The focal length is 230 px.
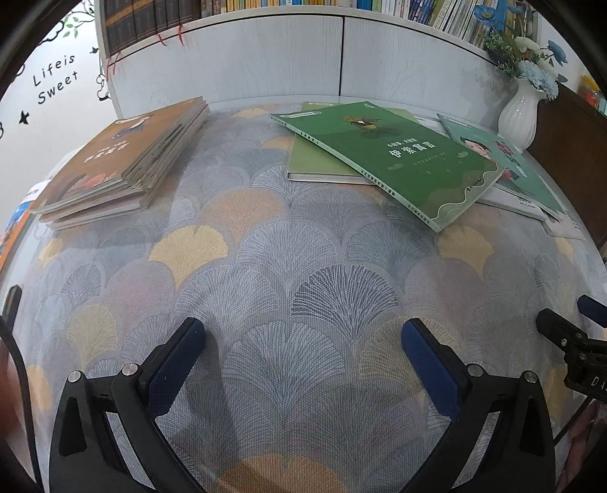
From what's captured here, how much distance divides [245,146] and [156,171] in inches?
3.77

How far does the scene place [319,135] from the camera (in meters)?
0.198

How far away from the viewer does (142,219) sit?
6.07 inches

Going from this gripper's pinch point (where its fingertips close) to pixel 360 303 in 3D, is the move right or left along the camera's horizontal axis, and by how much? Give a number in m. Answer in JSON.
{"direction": "right", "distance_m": 0.031}

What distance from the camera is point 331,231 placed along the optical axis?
0.145 m

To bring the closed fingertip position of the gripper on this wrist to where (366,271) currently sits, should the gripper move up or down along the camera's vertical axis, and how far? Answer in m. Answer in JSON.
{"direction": "up", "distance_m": 0.025}

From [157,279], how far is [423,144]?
0.260 meters

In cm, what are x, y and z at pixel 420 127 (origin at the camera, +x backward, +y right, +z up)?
(-23.2, 14.8, 15.6)

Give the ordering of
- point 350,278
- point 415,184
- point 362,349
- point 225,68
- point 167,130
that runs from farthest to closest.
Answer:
point 225,68
point 167,130
point 415,184
point 350,278
point 362,349

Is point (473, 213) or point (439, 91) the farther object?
point (439, 91)

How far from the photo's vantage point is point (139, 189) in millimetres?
139

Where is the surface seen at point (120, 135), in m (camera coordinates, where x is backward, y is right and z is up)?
(-0.195, -0.223, 0.145)

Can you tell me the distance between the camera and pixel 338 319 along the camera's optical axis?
0.366 ft

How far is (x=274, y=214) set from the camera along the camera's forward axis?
15.3 cm

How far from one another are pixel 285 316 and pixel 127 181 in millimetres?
145

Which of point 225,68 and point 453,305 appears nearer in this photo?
point 453,305

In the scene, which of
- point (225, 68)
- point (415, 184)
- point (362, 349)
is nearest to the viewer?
point (362, 349)

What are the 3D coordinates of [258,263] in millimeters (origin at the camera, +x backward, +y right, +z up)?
(-131, -24, -6)

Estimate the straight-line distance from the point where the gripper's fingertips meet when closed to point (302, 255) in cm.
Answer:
3.4

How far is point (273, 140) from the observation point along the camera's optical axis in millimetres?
223

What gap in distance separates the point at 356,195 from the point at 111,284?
18.7cm

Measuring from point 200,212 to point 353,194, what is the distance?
0.113m

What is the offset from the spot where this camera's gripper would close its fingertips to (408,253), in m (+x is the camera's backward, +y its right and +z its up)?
(-0.005, 0.067, 0.035)

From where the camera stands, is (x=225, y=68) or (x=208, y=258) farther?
(x=225, y=68)

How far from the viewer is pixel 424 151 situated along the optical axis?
0.612ft

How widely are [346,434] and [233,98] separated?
0.499 meters

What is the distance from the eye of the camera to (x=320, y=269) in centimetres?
12.9
